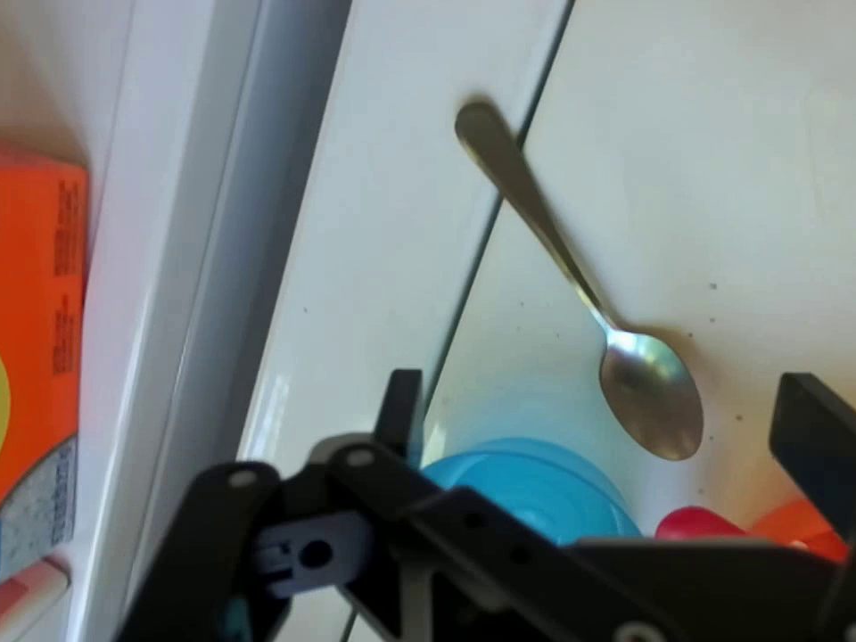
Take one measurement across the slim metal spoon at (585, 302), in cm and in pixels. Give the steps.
Physical size ≈ 16.9 cm
Opposite edges: (454, 123), (695, 453)
Size in pixels = √((695 − 454)² + (453 − 123)²) = 409 px
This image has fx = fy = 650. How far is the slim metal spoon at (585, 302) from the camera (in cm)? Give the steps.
Depth = focal length × physical size / size in pixels = 650 × 16.9 / 409 = 26.9 cm
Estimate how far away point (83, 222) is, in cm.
31.8
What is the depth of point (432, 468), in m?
0.259
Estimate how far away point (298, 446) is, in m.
0.326
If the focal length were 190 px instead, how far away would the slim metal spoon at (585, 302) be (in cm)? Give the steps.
Depth = focal length × physical size / size in pixels = 190 × 16.9 / 409 = 7.9 cm
